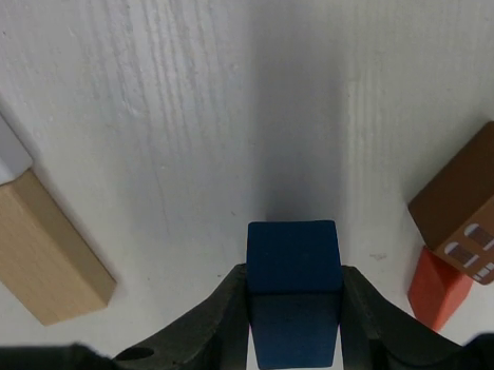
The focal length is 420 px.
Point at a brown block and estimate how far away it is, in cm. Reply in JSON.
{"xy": [13, 225], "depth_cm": 14.0}
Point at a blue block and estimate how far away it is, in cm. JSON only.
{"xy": [295, 274], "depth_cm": 12.5}
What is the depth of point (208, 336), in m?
0.081
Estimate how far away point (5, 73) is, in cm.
12.5
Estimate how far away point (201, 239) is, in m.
0.162
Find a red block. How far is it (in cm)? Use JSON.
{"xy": [439, 288], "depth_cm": 15.8}
